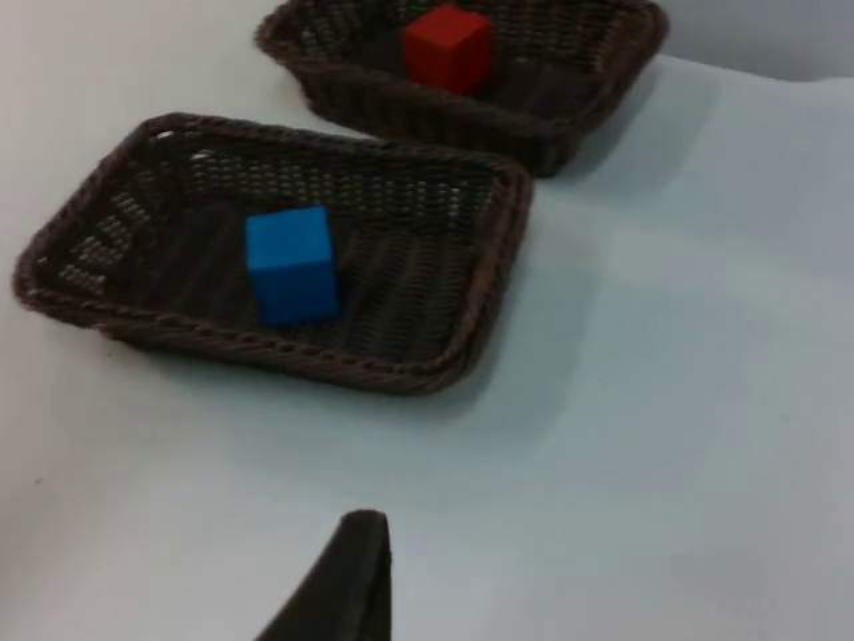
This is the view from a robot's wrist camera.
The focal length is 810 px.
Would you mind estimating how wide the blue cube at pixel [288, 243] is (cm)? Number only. 4.9
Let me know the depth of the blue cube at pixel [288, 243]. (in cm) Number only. 48.9
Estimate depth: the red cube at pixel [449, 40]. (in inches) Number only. 24.5
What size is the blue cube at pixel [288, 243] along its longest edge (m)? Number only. 0.070
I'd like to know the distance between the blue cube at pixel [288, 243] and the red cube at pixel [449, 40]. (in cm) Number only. 23.8
